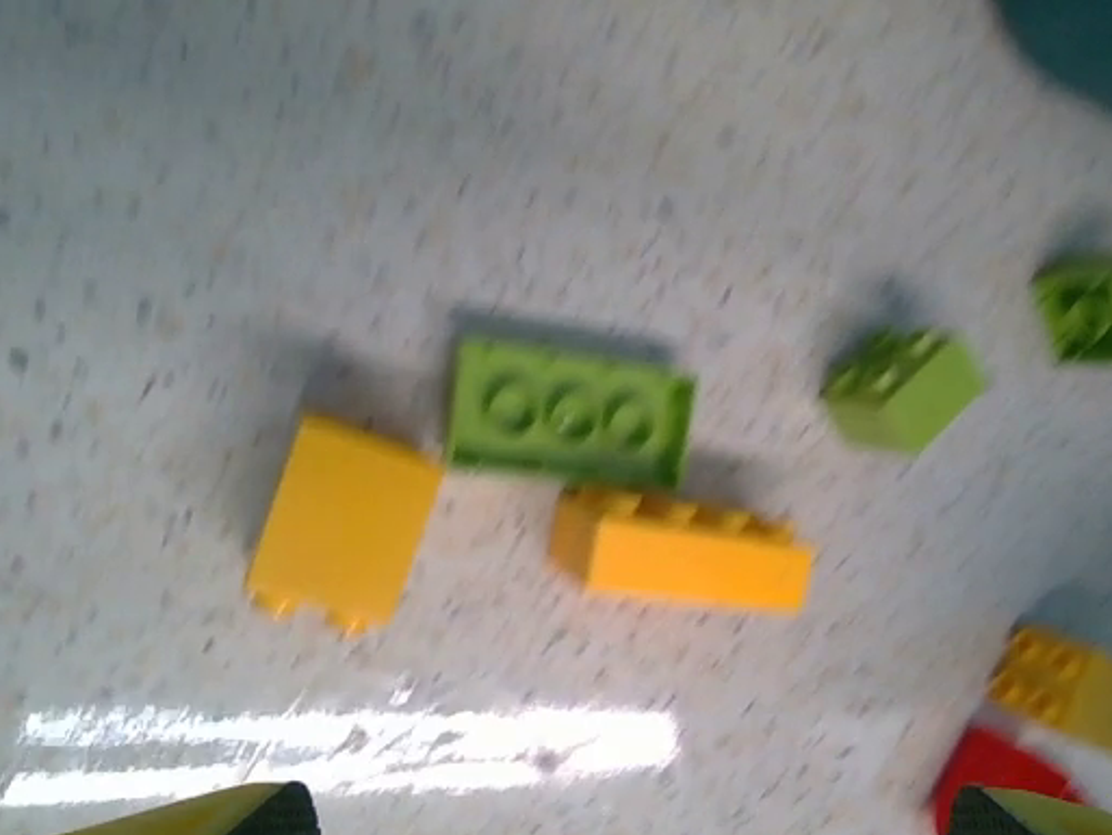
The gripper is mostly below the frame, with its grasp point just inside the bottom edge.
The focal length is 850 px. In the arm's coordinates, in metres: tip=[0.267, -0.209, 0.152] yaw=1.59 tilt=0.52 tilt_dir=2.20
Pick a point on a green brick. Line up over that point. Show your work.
Green brick: pixel (571, 408)
Going straight down, the gripper lands at: (408, 562)
Gap right in the picture ≈ 0.041 m
Gap up in the picture ≈ 0.039 m
Picture right, in the arm's axes = (cos(yaw), sin(yaw)) = (cos(1.59), sin(1.59)) = (-0.019, 1.000)
Picture up, in the arm's axes = (-sin(yaw), cos(yaw)) = (-1.000, -0.019)
Move = gap right · picture right + gap up · picture up = 0.041 · (-0.019, 1.000) + 0.039 · (-1.000, -0.019) = (-0.040, 0.040) m
New position = tip + move = (0.267, -0.209) + (-0.040, 0.040) = (0.227, -0.169) m
Length of the move = √((-0.040)² + 0.040²) = 0.057 m
Lined up before the move (within 0.02 m)? 0.057 ≥ 0.02, so no
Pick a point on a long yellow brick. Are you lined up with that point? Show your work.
Long yellow brick: pixel (681, 547)
Going straight down, the gripper lands at: (408, 562)
Gap right in the picture ≈ 0.061 m
Gap up in the picture ≈ 0.005 m
Picture right, in the arm's axes = (cos(yaw), sin(yaw)) = (cos(1.59), sin(1.59)) = (-0.019, 1.000)
Picture up, in the arm's axes = (-sin(yaw), cos(yaw)) = (-1.000, -0.019)
Move = gap right · picture right + gap up · picture up = 0.061 · (-0.019, 1.000) + 0.005 · (-1.000, -0.019) = (-0.006, 0.061) m
New position = tip + move = (0.267, -0.209) + (-0.006, 0.061) = (0.261, -0.148) m
Length of the move = √((-0.006)² + 0.061²) = 0.061 m
Lined up (within 0.02 m)? 0.061 ≥ 0.02, so no
